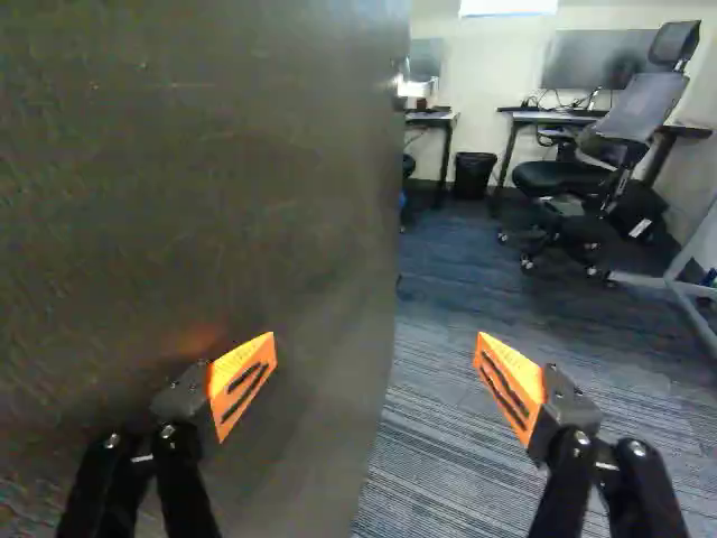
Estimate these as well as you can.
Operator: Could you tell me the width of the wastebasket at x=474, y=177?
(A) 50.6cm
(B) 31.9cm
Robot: B
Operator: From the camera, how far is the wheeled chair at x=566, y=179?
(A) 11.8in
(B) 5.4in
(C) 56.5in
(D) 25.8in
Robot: C
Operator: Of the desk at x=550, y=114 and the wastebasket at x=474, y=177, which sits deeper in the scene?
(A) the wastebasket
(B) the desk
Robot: A
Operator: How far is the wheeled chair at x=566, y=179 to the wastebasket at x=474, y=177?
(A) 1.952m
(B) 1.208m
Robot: B
